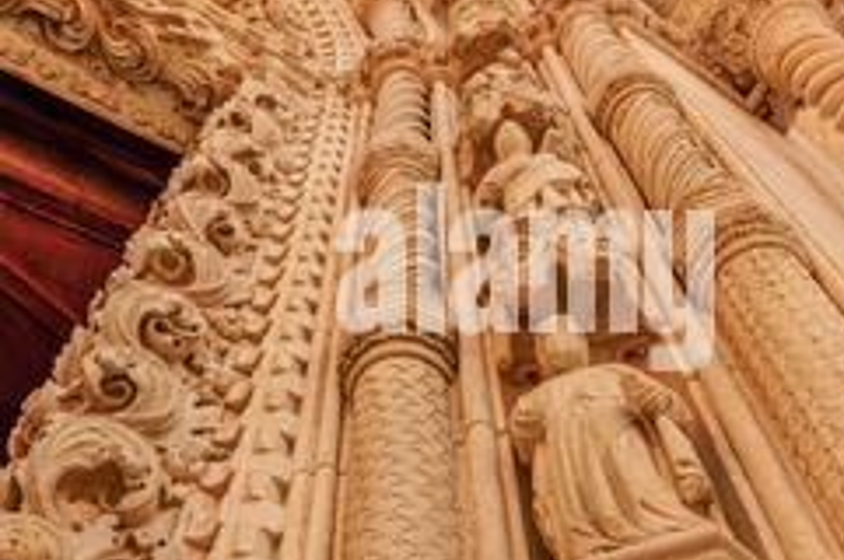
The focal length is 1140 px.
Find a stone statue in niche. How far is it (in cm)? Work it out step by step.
Pixel: (604, 456)
Endpoints: (544, 337), (649, 540)
Size in the image = √((649 - 544)² + (540 - 337)²) = 229 px
Real size ≈ 45.8 cm
Distance = focal length · real size / size in the image = 1140 · 45.8 / 229 = 228.0 cm
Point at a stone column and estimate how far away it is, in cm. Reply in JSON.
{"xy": [400, 491], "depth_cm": 254.5}
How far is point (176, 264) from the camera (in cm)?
362.7
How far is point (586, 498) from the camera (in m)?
2.176
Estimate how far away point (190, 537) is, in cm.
262.3
